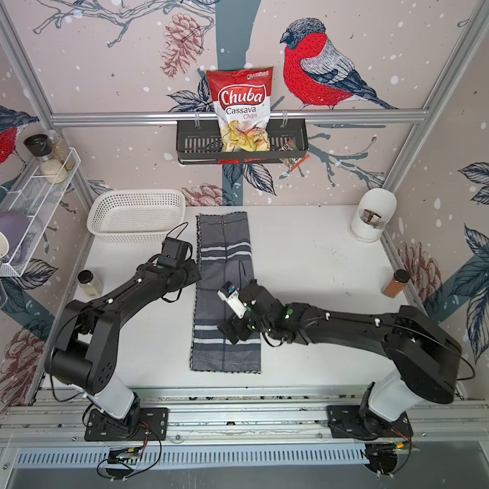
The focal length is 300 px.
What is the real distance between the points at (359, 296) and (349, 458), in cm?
46.1
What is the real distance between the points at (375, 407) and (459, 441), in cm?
35.9
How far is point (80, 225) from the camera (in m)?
1.149
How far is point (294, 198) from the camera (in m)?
1.246
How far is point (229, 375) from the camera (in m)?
0.820
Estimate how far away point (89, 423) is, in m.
0.745
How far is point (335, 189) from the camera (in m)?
1.227
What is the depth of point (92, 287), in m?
0.941
